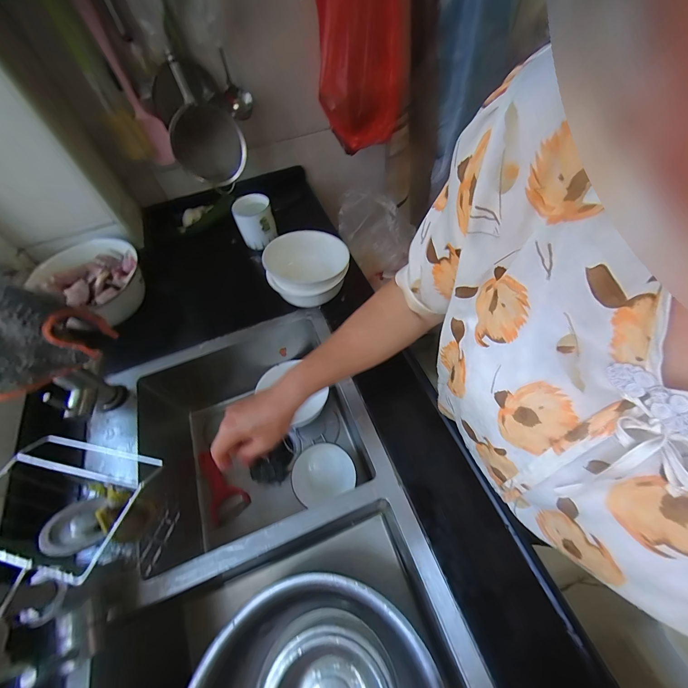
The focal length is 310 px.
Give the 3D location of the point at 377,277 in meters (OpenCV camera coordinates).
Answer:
(0.082, -0.163, 0.746)

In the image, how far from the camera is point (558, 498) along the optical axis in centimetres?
26.1

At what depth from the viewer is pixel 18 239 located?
577 millimetres

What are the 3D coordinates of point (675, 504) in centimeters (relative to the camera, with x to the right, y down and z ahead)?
(21.3, 10.3, 19.6)

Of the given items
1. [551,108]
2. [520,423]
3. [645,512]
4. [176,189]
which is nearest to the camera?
[551,108]

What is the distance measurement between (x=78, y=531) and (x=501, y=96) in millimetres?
601

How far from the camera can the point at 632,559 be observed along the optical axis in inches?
8.78

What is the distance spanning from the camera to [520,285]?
226 mm

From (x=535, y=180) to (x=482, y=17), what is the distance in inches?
25.29

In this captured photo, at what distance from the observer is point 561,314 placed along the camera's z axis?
213 mm

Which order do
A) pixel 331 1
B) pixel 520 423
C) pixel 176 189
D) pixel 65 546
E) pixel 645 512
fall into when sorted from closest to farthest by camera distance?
pixel 645 512
pixel 520 423
pixel 65 546
pixel 331 1
pixel 176 189

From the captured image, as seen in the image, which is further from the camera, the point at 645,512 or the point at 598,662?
the point at 598,662

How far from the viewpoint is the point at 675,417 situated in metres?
0.18

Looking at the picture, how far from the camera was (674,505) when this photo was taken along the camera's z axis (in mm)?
196

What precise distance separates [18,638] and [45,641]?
2.2 centimetres

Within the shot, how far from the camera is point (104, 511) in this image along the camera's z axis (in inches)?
14.45

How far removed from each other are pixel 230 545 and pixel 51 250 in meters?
0.66

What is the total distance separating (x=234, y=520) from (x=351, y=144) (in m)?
0.77

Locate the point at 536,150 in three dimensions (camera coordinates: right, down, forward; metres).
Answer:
(0.119, -0.120, 0.189)

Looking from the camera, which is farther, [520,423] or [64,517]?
[64,517]

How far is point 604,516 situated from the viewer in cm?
23.3

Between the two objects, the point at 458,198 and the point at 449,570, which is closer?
the point at 458,198
